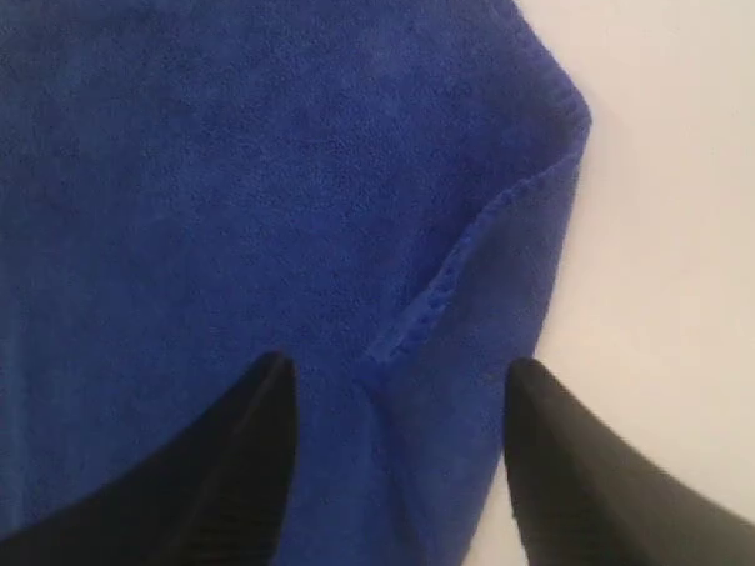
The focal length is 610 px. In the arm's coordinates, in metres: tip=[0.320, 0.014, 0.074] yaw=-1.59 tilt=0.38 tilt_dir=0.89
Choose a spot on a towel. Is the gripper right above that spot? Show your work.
Towel: pixel (226, 154)
Where the gripper would land: (452, 329)
Error right in the image ≈ -0.079 m
Error up in the image ≈ 0.048 m
Image right, in the arm's axes = (cos(yaw), sin(yaw)) = (cos(-1.59), sin(-1.59)) = (-0.019, -1.000)
Image up, in the arm's axes = (-sin(yaw), cos(yaw)) = (1.000, -0.019)
Move = error right × image right + error up × image up = -0.079 × (-0.019, -1.000) + 0.048 × (1.000, -0.019) = (0.050, 0.078) m
Goal = tip + move = (0.320, 0.014) + (0.050, 0.078) = (0.370, 0.092) m
Distance to move = √(0.050² + 0.078²) = 0.093 m
Lined up (within 0.02 m)? 0.093 ≥ 0.02, so no
